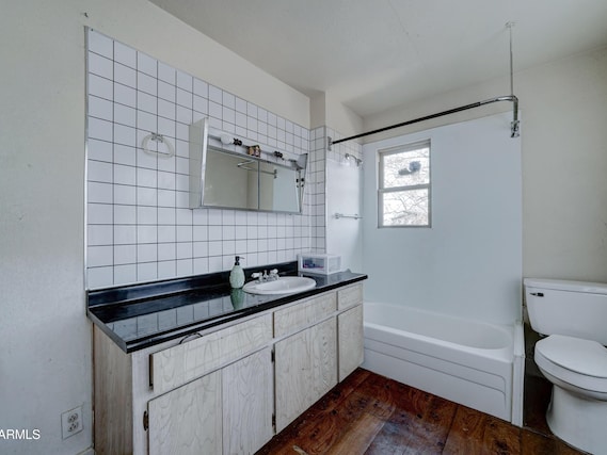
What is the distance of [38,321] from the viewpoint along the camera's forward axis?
3.75 ft

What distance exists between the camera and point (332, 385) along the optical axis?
1790mm

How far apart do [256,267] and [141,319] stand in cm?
96

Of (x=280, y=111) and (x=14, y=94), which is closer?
(x=14, y=94)

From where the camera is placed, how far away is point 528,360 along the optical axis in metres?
2.06

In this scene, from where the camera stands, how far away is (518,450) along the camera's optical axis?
138cm

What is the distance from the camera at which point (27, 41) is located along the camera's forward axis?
3.71 ft

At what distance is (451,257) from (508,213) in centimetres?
56

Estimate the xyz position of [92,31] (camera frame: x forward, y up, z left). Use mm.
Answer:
(1281, 940, 1011)

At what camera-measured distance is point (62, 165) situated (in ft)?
3.96

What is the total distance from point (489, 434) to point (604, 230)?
1569 millimetres

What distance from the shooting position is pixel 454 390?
1.75 meters

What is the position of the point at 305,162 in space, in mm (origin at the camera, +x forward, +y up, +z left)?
(2336, 573, -21)

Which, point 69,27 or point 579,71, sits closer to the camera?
point 69,27

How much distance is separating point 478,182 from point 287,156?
1637mm

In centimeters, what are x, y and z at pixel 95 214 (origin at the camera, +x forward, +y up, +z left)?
(128, 6, 100)

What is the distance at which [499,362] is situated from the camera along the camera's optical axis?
160cm

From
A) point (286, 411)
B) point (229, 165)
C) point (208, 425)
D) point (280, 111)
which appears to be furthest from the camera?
point (280, 111)

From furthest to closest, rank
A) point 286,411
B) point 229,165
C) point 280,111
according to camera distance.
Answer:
1. point 280,111
2. point 229,165
3. point 286,411

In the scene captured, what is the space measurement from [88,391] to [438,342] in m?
2.04

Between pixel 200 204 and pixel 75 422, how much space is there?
1172 mm

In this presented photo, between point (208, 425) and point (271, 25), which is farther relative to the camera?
point (271, 25)

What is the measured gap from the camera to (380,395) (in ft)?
6.08
